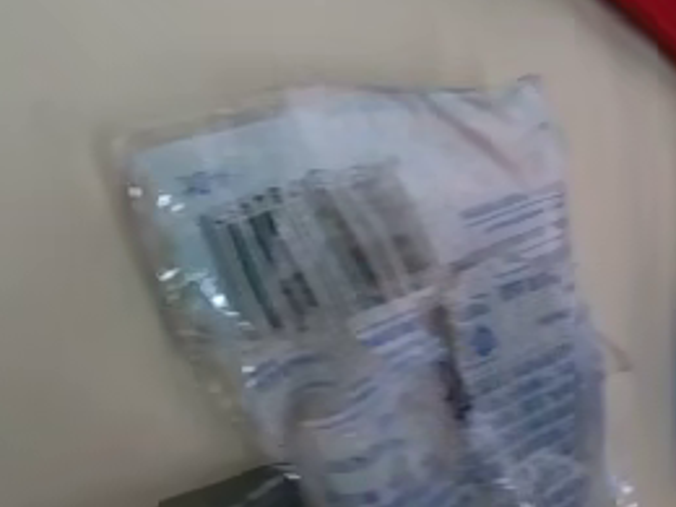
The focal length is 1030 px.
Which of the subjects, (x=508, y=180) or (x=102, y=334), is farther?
(x=508, y=180)

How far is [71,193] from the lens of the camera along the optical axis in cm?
9.8

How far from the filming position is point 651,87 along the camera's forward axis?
0.209 m

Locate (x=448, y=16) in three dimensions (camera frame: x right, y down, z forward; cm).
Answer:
(1.6, -3.4, 15.4)

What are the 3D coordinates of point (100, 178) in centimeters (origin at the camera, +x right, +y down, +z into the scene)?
(-2.1, -0.6, 10.1)

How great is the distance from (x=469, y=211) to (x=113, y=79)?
1.74 inches

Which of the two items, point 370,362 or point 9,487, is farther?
point 370,362

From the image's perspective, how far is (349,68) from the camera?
13.2 cm

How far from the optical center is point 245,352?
10.5cm

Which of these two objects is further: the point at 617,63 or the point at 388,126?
the point at 617,63

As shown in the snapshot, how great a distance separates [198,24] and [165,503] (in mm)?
50

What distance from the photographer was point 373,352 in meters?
0.111

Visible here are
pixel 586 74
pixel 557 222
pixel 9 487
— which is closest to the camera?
pixel 9 487

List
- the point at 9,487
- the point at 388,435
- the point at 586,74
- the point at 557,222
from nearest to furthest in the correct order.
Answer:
the point at 9,487 < the point at 388,435 < the point at 557,222 < the point at 586,74

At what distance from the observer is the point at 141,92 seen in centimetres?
10.7

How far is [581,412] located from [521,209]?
0.028 meters

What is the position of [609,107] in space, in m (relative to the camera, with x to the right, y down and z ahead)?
(0.050, -0.027, 0.191)

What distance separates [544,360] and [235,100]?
4.9 centimetres

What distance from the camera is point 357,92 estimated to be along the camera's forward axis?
0.124 metres

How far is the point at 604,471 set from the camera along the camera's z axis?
0.143 m

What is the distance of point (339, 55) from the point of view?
5.16 inches

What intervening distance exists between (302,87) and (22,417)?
51 mm
